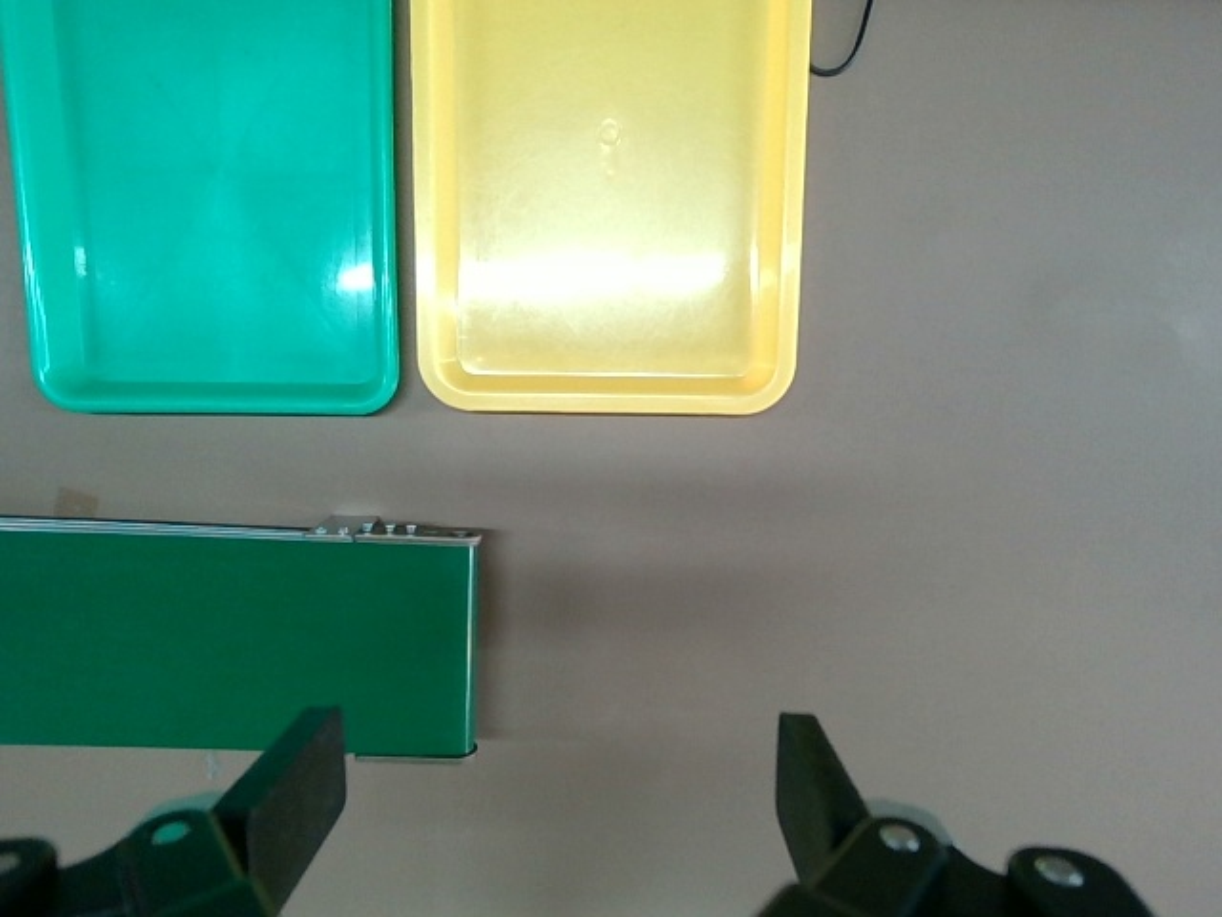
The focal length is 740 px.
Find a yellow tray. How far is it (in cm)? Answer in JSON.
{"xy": [608, 151], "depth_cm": 52.0}
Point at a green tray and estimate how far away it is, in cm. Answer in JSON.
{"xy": [205, 144], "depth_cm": 51.2}
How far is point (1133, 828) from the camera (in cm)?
60.3
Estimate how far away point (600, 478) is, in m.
0.552
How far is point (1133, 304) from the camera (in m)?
0.546
